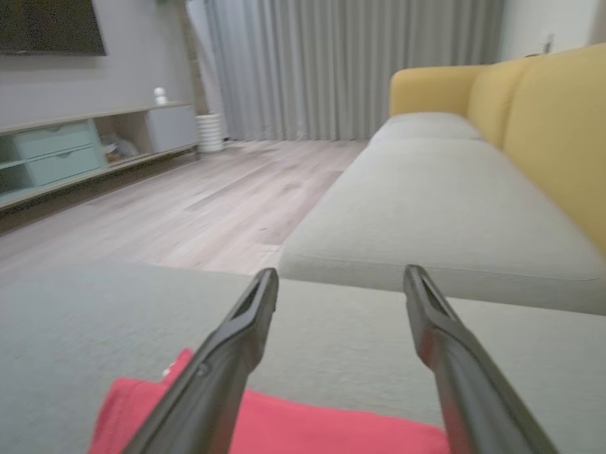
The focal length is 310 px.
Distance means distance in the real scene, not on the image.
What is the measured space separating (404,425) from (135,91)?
10.635ft

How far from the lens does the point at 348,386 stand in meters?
0.230

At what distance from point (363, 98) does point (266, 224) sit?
245.8 centimetres

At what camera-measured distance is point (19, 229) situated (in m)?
1.793

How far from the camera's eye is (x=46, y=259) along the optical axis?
4.661 ft

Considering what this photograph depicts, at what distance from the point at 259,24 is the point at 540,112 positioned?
3.344 meters

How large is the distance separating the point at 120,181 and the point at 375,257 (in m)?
2.566

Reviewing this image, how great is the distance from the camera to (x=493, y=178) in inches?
29.60

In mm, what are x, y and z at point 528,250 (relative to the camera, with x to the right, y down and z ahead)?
(354, 35, 452)

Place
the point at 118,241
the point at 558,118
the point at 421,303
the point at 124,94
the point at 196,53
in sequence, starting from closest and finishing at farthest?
the point at 421,303 < the point at 558,118 < the point at 118,241 < the point at 124,94 < the point at 196,53

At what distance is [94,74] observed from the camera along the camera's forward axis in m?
2.473

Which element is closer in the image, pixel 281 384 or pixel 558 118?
pixel 281 384

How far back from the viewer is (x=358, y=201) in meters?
0.676

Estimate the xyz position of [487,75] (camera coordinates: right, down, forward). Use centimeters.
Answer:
(107.0, -88.4, 176.0)

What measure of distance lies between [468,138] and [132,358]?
1.501 meters

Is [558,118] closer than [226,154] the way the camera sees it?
Yes

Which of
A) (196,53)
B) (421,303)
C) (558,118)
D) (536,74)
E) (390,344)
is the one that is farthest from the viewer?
(196,53)

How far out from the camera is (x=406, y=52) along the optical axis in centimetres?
310.5

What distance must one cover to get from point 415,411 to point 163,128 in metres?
2.861

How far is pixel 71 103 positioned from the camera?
7.643ft

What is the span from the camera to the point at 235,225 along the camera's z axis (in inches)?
62.02

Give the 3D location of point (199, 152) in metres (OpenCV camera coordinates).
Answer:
(-1.041, -0.749, 3.364)

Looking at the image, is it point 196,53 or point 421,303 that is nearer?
point 421,303
